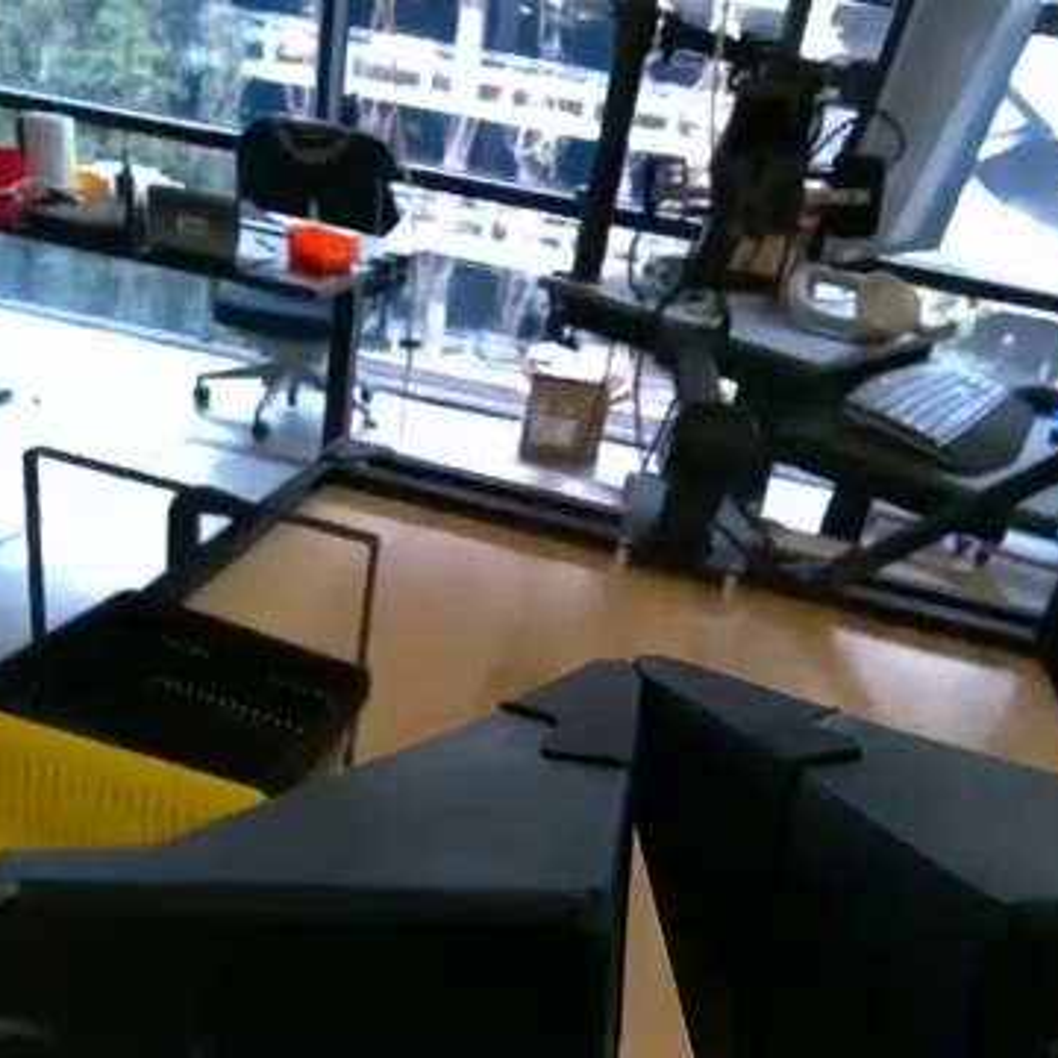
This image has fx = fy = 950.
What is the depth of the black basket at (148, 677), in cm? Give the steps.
Real size ≈ 17.8 cm
Edges: (37, 642), (349, 737)
Size in pixels = √((349 − 37)² + (737 − 642)²) = 326 px
Depth = focal length × real size ÷ size in pixels = 950 × 17.8 ÷ 326 = 51.9 cm
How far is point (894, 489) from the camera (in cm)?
104.3
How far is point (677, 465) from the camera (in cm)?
90.8
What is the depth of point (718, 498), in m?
0.91
